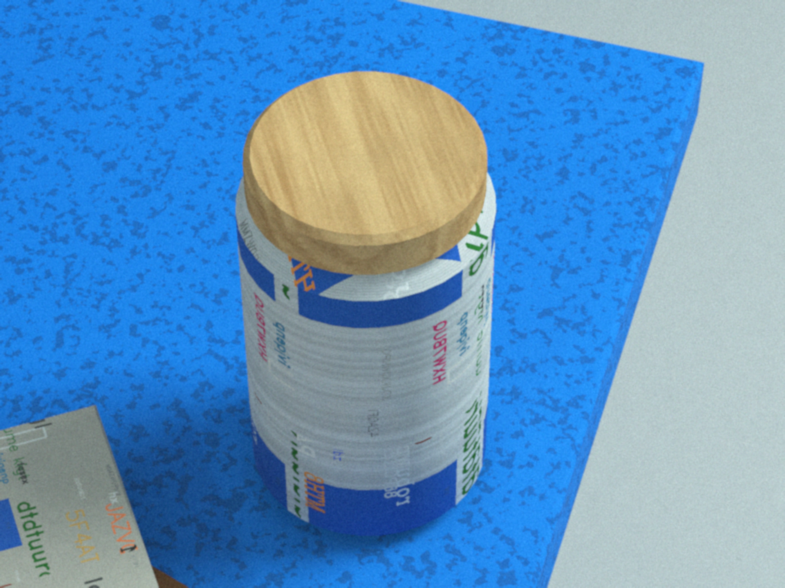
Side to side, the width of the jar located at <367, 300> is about 7 centimetres.
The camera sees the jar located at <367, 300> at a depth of 62 centimetres.
